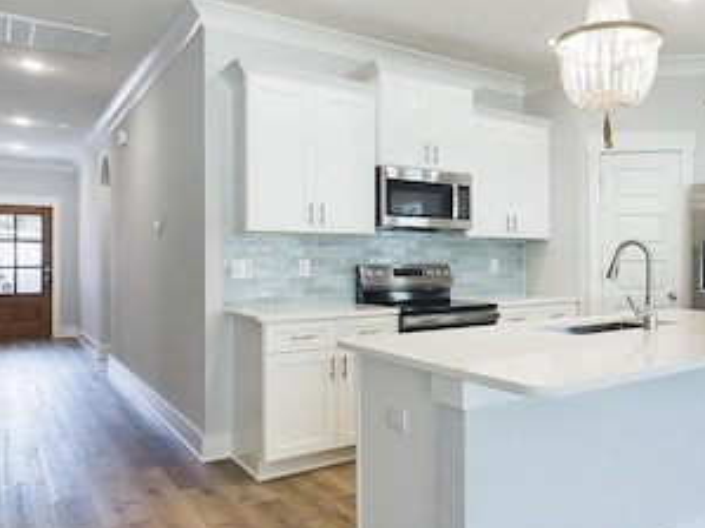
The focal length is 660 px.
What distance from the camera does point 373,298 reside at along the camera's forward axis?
463 cm

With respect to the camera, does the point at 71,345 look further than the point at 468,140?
Yes

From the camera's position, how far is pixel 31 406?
6142 millimetres

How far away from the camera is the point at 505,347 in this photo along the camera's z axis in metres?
2.18

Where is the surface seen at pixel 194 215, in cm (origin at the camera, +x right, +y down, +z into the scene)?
(-94, -32, 448)

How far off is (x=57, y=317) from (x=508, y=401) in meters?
10.4

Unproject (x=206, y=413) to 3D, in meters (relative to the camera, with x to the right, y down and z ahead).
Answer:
(-0.82, 0.89, 4.35)

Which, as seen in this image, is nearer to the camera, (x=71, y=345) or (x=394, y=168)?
(x=394, y=168)

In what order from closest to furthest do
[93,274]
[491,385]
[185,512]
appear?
1. [491,385]
2. [185,512]
3. [93,274]

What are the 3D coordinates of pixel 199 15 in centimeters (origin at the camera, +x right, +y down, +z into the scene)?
(-87, -151, 417)

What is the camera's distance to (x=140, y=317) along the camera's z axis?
6072 millimetres

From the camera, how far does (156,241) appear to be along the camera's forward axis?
5477 millimetres

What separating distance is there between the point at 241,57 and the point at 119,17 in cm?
85

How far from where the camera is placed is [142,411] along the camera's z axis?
5809mm

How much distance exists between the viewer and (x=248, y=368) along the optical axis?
4066mm

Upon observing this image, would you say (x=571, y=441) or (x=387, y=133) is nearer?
(x=571, y=441)

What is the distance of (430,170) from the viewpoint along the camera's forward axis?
15.1ft

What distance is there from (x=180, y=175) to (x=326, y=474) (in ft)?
7.36

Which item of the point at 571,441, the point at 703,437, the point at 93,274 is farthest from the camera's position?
the point at 93,274

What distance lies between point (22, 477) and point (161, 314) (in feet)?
4.74

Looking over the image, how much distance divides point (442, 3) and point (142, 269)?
3.45 metres

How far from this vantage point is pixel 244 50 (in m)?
4.36

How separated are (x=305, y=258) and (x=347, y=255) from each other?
31cm
